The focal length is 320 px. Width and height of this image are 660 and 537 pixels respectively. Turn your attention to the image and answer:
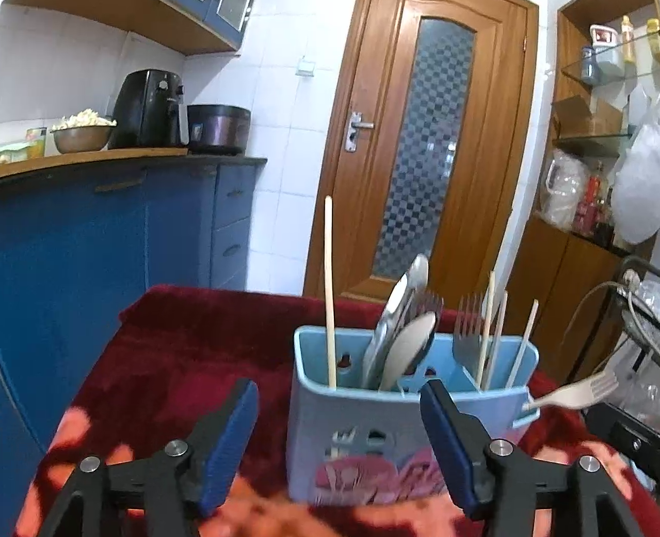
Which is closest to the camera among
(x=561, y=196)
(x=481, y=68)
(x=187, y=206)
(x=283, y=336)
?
(x=283, y=336)

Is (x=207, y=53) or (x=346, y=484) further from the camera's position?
(x=207, y=53)

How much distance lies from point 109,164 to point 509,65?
5.076ft

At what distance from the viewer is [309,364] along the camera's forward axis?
0.202 meters

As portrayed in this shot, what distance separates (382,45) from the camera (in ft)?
3.762

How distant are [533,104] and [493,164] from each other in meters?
0.391

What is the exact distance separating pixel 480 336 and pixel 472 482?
18.1 centimetres

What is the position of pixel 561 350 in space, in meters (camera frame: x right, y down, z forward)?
(0.712, 0.233, 0.769)

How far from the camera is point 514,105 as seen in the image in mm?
1129

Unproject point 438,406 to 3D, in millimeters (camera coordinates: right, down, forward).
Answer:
(35, 44, 91)

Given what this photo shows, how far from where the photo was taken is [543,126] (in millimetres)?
1092

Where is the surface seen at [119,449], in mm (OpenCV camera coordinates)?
(-173, 139, 184)

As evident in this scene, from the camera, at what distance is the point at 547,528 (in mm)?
143

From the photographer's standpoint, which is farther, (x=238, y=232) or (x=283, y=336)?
(x=238, y=232)

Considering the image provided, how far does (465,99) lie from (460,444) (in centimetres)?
147.6

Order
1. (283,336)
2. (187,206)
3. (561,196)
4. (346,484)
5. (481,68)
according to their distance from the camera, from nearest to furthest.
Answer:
(346,484), (283,336), (187,206), (561,196), (481,68)

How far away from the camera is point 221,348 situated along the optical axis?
332 mm

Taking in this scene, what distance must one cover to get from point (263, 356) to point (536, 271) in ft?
3.595

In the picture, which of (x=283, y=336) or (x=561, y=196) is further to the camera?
(x=561, y=196)

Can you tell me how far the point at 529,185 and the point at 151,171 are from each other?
1432 mm

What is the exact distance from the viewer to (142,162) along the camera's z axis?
60.3 cm

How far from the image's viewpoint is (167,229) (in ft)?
2.586

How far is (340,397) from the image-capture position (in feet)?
0.483
